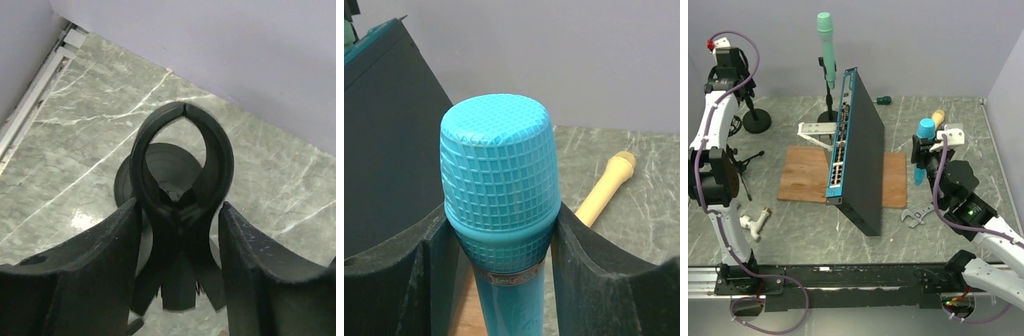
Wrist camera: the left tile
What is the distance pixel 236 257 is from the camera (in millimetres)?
78

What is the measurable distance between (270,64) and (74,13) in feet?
0.854

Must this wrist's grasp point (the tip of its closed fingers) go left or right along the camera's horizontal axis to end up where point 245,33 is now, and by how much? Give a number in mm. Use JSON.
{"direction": "right", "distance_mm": 68}

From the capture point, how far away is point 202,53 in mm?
342

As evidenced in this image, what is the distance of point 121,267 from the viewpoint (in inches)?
3.80

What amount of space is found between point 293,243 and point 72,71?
35.7cm

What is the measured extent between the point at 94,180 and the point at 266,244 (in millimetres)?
306

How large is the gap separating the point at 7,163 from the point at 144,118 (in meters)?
0.170

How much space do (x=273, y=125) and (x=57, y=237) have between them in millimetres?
306

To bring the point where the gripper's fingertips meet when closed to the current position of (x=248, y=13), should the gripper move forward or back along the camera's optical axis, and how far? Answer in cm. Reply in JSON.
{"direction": "forward", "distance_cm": 11.3}

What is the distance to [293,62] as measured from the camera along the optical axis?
0.288m

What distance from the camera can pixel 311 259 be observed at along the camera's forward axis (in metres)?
0.373

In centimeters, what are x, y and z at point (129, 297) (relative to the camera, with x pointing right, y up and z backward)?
(-1.4, -4.6, -10.9)

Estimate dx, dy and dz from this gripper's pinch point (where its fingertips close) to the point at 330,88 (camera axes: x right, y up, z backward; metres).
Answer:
(0.159, 0.099, -0.144)

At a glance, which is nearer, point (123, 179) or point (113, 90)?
point (123, 179)

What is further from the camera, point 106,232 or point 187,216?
point 187,216

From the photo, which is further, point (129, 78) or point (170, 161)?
point (129, 78)

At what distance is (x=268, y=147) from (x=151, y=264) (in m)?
0.303

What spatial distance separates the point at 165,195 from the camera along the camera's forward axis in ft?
0.471

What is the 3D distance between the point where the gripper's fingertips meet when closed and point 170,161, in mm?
216

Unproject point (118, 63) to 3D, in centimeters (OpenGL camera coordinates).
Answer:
(-6.3, 13.5, -39.9)

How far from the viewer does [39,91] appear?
393 mm

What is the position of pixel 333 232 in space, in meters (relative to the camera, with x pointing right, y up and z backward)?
(0.218, -0.085, -0.380)

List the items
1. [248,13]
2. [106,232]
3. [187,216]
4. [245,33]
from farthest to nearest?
[245,33], [248,13], [187,216], [106,232]

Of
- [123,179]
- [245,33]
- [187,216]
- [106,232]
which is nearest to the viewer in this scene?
[106,232]

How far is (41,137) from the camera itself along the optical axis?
37.7cm

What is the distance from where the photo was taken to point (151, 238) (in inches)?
5.49
